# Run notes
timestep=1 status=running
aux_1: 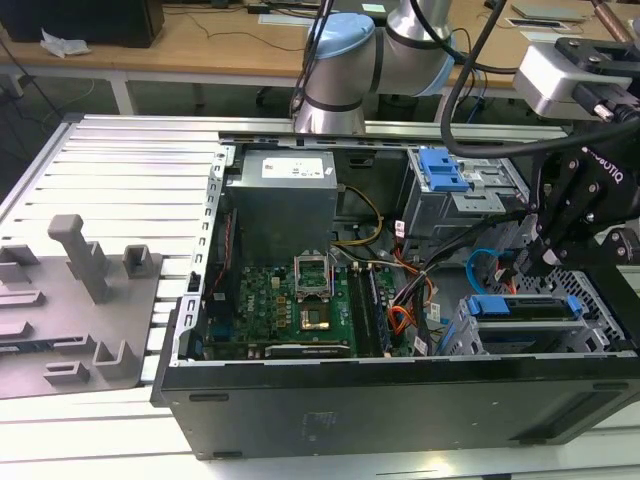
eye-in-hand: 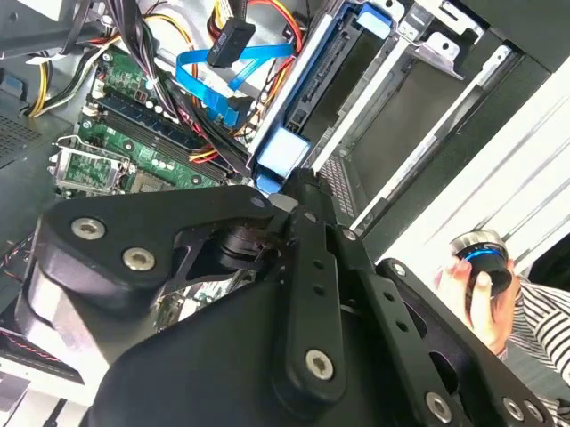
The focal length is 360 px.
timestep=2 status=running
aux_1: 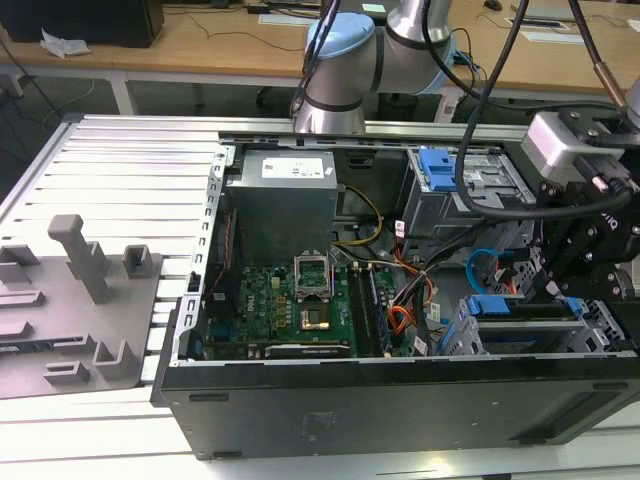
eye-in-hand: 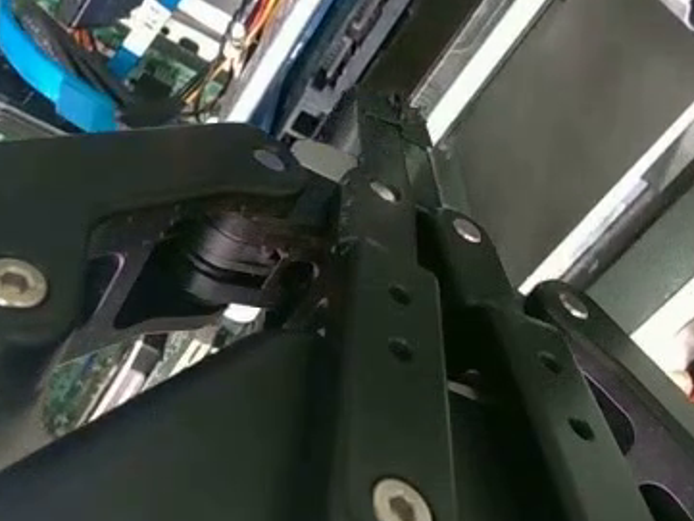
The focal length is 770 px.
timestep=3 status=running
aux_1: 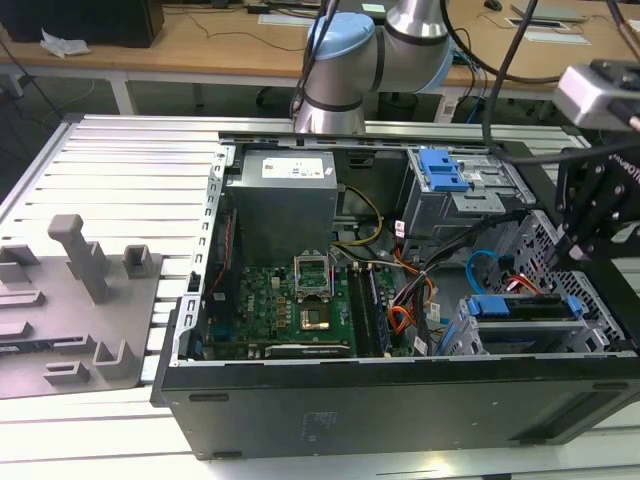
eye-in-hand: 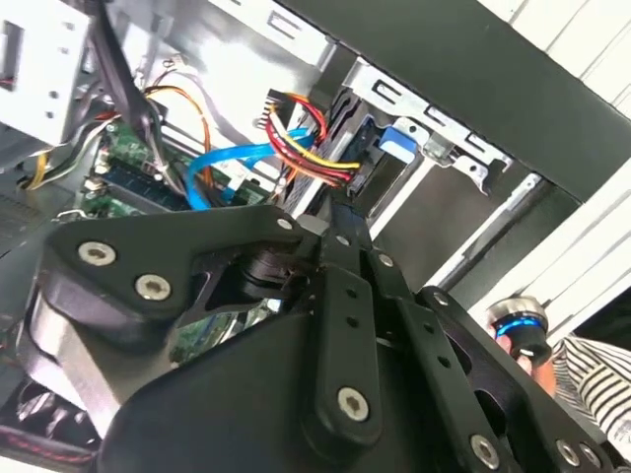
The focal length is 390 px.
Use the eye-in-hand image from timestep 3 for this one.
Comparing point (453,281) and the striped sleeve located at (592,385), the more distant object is the striped sleeve located at (592,385).
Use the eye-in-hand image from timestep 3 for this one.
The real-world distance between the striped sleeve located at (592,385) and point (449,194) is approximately 62.5 cm.
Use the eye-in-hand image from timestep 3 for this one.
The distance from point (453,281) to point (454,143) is 7.0 cm.
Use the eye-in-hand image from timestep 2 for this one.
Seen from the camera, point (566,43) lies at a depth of 26.7 cm.
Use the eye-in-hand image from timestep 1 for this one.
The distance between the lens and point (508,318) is 42.2 cm.
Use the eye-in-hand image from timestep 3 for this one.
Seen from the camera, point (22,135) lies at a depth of 21.1 cm.
